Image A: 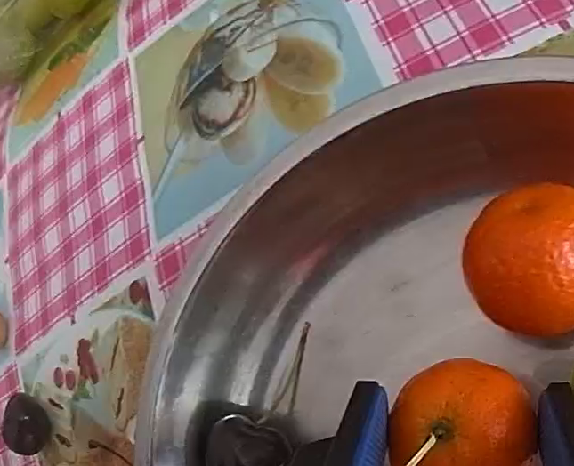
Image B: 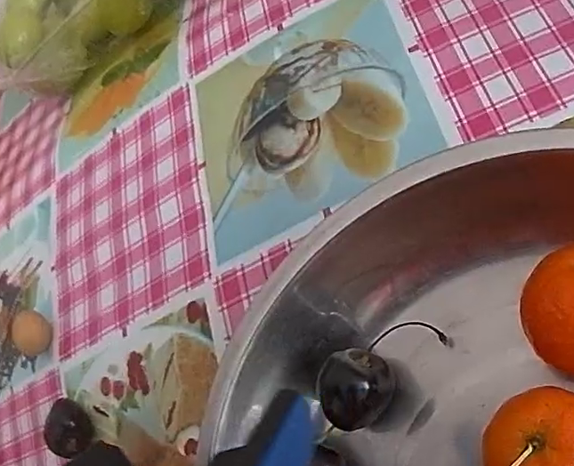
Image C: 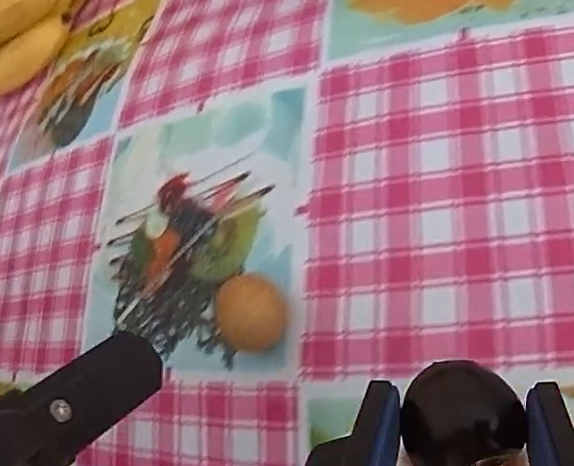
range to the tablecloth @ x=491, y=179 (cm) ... 17.0
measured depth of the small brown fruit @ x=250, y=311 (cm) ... 17.8
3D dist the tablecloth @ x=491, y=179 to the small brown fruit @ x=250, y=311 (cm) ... 9.0
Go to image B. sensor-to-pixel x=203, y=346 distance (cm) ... 23.9
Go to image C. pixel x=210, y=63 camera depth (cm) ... 26.6
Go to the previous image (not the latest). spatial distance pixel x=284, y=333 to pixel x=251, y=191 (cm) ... 8.7
